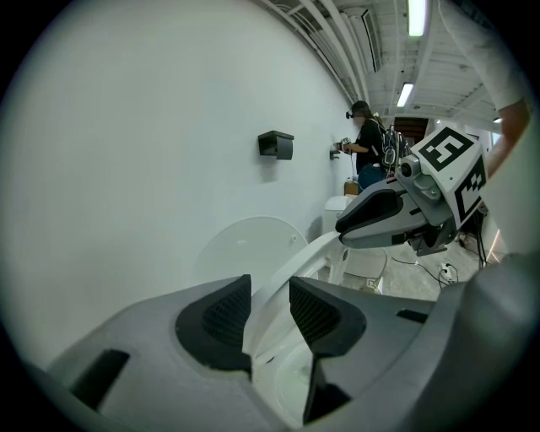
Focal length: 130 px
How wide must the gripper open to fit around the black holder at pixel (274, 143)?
11.8 centimeters

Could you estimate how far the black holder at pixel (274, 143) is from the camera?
54.6 centimeters

